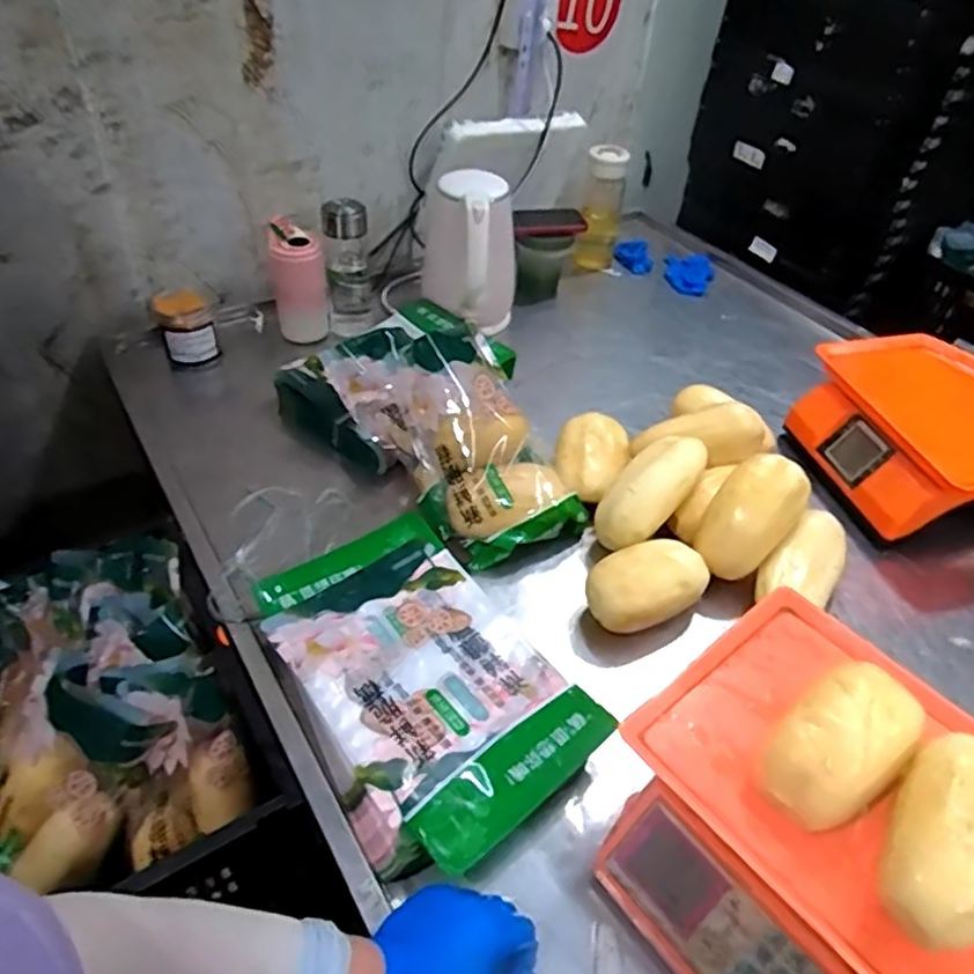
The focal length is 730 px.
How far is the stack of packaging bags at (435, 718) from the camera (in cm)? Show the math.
Opposite edges: (269, 575), (508, 835)
Physical span ~ 33.8 cm
Span in the image = sqrt((508 - 269)**2 + (835 - 575)**2) = 353 px
Depth = focal length * physical span / span in the image = 730 * 33.8 / 353 = 69.9 cm
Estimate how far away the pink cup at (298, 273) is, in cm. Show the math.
Opposite edges: (289, 219), (307, 345)
Physical span ~ 19.0 cm
Span in the image = sqrt((307 - 289)**2 + (345 - 219)**2) = 127 px
Depth = focal length * physical span / span in the image = 730 * 19.0 / 127 = 109.2 cm
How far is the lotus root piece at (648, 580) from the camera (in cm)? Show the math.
Opposite edges: (588, 608), (704, 562)
Physical span ~ 13.5 cm
Span in the image = sqrt((704 - 588)**2 + (608 - 562)**2) = 125 px
Depth = focal length * physical span / span in the image = 730 * 13.5 / 125 = 78.8 cm
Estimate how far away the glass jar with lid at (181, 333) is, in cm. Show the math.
Opposite edges: (173, 291), (200, 366)
Physical span ~ 11.6 cm
Span in the image = sqrt((200 - 173)**2 + (366 - 291)**2) = 80 px
Depth = focal length * physical span / span in the image = 730 * 11.6 / 80 = 105.8 cm
